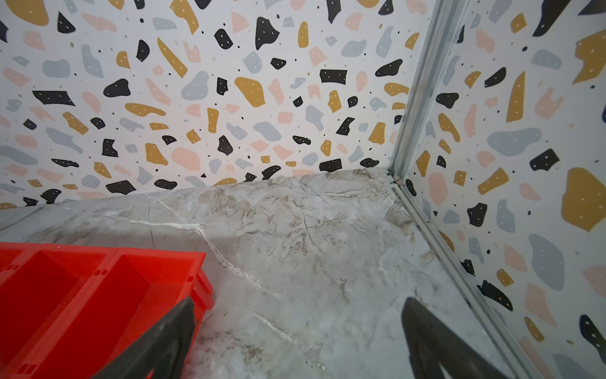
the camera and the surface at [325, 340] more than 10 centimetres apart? Yes
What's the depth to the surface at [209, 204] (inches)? 17.7 inches
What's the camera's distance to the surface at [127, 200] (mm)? 467 millimetres
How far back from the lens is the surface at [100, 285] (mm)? 252 millimetres
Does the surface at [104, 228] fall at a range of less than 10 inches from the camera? No
